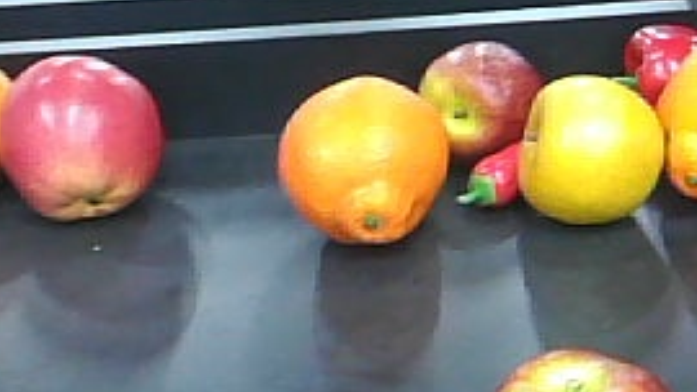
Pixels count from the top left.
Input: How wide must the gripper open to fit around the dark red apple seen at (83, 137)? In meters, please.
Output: 0.093 meters.
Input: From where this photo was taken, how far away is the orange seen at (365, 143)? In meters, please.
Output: 0.684 meters.
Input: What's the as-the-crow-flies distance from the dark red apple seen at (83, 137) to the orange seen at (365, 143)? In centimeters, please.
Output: 17.4 centimeters.
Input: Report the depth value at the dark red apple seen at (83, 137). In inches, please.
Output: 29.2 inches.
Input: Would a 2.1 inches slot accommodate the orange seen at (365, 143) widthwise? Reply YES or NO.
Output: NO.
